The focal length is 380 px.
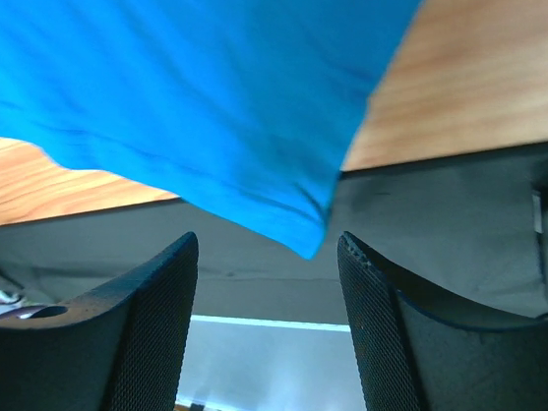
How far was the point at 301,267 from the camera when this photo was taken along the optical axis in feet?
0.629

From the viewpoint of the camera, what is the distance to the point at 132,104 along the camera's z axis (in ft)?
0.444

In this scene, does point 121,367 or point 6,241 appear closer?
point 121,367

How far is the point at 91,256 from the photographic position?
0.264 meters

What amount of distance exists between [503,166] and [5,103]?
0.612 feet

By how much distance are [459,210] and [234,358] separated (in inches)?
11.69

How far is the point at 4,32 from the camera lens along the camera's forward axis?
0.125 metres

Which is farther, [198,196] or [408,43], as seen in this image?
[198,196]

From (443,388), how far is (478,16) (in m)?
0.078

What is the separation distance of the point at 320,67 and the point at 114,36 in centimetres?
6.4

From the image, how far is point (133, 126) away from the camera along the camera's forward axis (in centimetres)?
14.4

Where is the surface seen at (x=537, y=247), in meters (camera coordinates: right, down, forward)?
(0.092, 0.015, 0.132)

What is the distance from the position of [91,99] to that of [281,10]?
0.083m

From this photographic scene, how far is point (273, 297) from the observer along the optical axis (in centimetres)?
22.8

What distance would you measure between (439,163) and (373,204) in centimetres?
3.0

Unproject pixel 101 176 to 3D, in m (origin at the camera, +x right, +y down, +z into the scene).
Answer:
(-0.084, -0.014, 0.184)

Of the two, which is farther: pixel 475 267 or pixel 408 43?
pixel 475 267

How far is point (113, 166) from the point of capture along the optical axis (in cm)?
16.6

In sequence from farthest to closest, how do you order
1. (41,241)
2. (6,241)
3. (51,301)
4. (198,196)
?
(51,301), (6,241), (41,241), (198,196)

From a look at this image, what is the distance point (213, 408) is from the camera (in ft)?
2.224

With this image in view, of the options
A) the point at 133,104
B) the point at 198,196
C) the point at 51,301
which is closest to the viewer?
the point at 133,104

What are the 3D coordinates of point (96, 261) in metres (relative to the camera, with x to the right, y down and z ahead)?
(-0.125, 0.039, 0.267)

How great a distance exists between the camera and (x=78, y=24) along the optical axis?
0.114 m
